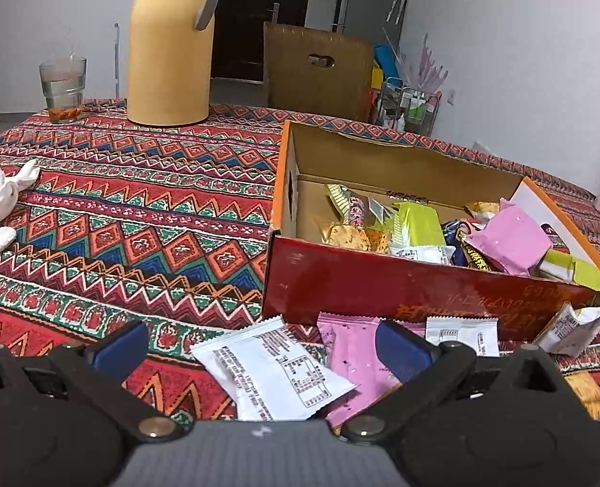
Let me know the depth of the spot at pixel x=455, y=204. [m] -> 0.435
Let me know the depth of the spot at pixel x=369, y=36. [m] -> 2.642
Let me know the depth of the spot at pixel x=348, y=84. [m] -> 1.136
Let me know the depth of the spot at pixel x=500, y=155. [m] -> 1.335
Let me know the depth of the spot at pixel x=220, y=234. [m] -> 0.306
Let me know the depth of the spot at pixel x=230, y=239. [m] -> 0.304
